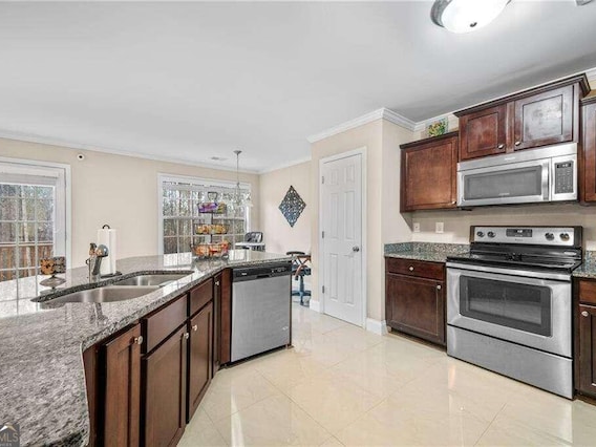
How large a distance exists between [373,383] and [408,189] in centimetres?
208

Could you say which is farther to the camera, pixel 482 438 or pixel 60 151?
pixel 60 151

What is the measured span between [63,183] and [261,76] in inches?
141

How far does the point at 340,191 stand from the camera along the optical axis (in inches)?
140

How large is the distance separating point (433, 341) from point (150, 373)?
2537 mm

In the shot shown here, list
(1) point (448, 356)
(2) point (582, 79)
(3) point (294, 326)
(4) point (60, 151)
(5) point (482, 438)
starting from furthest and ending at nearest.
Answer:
1. (4) point (60, 151)
2. (3) point (294, 326)
3. (1) point (448, 356)
4. (2) point (582, 79)
5. (5) point (482, 438)

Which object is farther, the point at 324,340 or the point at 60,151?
the point at 60,151

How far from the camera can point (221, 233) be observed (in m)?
2.69

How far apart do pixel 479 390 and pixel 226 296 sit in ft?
6.55

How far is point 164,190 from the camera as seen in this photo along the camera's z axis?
5147mm

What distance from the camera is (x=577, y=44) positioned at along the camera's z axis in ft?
6.66

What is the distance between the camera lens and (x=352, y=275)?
340 cm

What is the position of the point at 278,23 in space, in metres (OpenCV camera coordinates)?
(-0.12, -1.24, 1.77)

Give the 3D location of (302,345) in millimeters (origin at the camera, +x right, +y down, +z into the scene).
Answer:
(40, 1204, 2806)

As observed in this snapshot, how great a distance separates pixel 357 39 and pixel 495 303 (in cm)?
228

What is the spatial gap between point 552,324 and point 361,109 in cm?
245

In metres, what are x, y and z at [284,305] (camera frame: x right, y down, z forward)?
(-0.13, 0.76, 2.63)

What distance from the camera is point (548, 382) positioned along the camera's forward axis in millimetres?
2087

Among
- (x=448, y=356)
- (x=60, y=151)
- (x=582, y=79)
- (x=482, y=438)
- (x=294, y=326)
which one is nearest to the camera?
(x=482, y=438)

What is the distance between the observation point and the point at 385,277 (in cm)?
316

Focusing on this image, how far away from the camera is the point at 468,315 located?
2.49m

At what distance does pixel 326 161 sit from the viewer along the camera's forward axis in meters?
3.70

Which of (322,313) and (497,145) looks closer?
(497,145)
